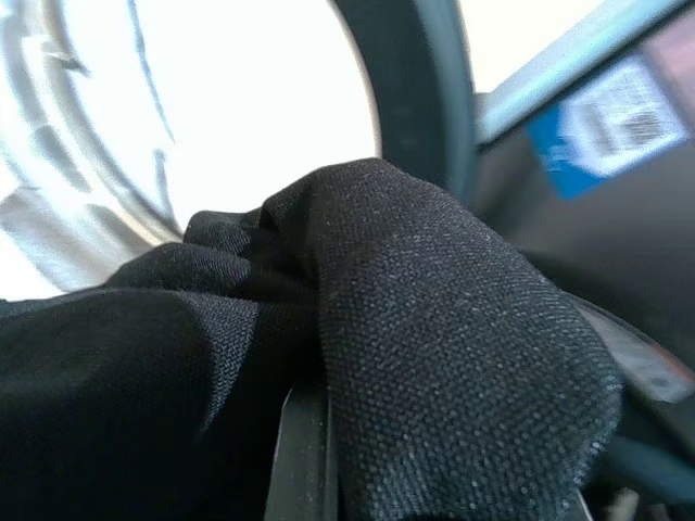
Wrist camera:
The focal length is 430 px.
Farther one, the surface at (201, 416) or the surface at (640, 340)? surface at (640, 340)
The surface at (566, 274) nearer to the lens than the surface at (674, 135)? no
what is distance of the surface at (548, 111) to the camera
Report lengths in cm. 27.2
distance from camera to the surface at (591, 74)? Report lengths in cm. 25.0
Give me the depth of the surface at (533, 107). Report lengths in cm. 27.2
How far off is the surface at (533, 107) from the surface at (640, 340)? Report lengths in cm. 15.6
